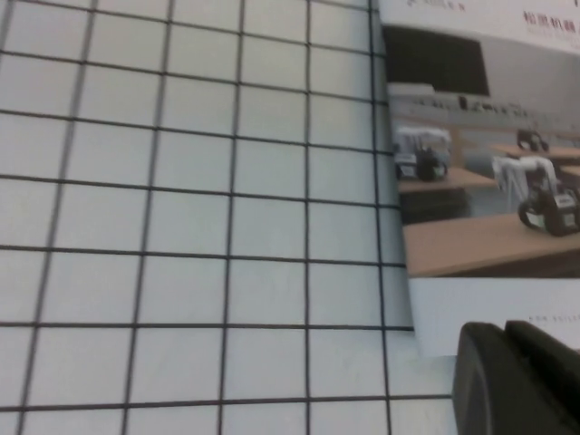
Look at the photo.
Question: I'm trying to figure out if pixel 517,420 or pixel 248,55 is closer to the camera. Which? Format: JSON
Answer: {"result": "pixel 517,420"}

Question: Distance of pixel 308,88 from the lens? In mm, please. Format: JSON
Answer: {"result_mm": 388}

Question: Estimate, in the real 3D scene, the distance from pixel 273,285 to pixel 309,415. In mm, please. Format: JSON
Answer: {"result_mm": 78}

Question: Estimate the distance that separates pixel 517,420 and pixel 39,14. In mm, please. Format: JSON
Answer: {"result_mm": 372}

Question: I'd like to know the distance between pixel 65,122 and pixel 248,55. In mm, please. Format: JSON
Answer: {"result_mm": 131}

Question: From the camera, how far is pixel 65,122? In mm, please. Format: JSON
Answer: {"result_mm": 330}

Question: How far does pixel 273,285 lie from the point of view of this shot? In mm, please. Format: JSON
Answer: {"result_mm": 333}

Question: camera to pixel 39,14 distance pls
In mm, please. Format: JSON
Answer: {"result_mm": 352}

